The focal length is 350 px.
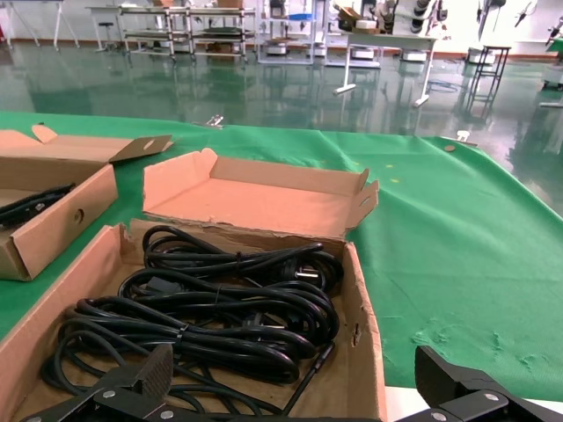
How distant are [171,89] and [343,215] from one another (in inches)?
141.94

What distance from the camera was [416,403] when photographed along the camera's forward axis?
25.2 cm

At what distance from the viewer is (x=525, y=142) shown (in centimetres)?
249.2

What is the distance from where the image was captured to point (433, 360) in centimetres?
12.6

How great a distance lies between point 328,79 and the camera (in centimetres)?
379.0

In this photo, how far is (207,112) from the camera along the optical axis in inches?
118.03

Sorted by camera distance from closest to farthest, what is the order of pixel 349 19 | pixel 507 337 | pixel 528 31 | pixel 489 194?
pixel 507 337
pixel 489 194
pixel 349 19
pixel 528 31

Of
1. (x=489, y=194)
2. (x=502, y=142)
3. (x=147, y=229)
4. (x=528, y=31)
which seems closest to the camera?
(x=147, y=229)

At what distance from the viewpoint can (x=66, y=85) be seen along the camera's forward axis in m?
3.64

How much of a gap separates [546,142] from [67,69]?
16.433ft

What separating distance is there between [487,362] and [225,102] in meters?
3.23

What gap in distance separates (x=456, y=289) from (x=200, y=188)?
357 millimetres

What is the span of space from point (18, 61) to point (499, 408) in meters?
5.79

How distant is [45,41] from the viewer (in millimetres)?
5030

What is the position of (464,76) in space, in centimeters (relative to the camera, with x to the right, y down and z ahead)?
(205.2, -153.8, 387.4)

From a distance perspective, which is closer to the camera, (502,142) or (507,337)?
(507,337)

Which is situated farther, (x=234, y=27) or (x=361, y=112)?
(x=234, y=27)

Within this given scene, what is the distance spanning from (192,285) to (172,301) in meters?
0.02

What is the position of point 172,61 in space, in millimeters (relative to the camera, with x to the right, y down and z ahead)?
(-1472, -2020, 4570)

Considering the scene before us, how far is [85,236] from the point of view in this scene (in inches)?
16.60

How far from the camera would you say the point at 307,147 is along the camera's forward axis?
2.135 feet

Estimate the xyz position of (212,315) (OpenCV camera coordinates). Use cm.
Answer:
(-6.1, 8.9, 29.9)
